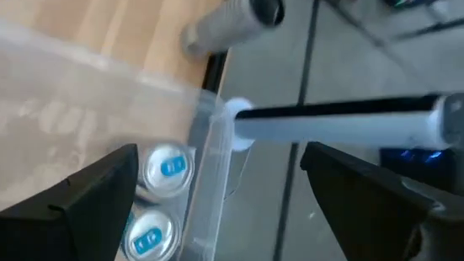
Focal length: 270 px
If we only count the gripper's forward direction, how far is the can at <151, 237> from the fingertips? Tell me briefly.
0.088 m forward.
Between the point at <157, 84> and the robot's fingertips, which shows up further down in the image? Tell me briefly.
In the image, the robot's fingertips appear further down.
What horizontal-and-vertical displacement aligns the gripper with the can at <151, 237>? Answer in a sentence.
Slide 0.047 m to the left and 0.132 m down.
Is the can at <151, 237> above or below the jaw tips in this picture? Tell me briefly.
The can at <151, 237> appears below the jaw tips in the picture.
